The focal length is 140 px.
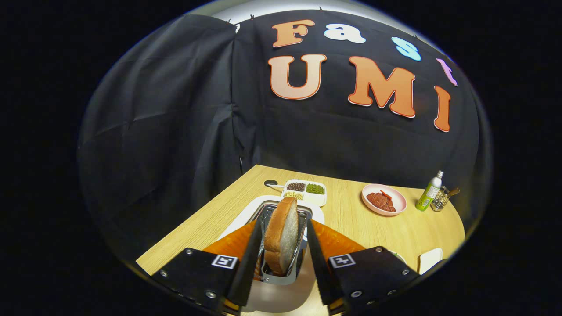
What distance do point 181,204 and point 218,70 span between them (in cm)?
93.6

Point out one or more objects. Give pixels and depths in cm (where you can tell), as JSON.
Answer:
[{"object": "toaster", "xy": [284, 279]}, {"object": "pink plate", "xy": [384, 199], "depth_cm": 42.7}, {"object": "small wire basket", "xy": [441, 199]}, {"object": "wooden table", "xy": [351, 219], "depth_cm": 39.2}, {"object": "white divided tray", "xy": [305, 191], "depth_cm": 51.7}, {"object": "spoon", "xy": [271, 184], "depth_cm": 57.4}]

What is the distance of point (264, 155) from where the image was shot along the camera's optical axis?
3.126ft

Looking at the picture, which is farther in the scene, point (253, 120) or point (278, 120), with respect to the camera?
point (253, 120)

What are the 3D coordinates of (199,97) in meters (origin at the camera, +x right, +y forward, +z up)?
(-0.458, 0.591, 0.409)

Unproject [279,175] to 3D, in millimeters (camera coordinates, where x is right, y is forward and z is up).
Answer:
(-27, 665, -63)

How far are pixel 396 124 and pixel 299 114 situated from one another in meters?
0.522

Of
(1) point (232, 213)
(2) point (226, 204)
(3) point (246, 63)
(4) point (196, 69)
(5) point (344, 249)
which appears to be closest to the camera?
(5) point (344, 249)

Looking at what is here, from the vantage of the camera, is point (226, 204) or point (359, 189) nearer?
point (226, 204)

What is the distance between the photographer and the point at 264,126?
0.860m

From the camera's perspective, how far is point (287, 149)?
2.795 feet

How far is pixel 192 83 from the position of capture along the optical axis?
515 millimetres

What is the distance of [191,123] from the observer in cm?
60.9

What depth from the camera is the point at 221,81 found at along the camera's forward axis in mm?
667

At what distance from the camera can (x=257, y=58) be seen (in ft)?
2.153

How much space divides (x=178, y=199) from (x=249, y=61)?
3.443ft

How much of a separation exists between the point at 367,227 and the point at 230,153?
2.849 feet

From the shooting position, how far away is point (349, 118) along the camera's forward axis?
62.7 centimetres
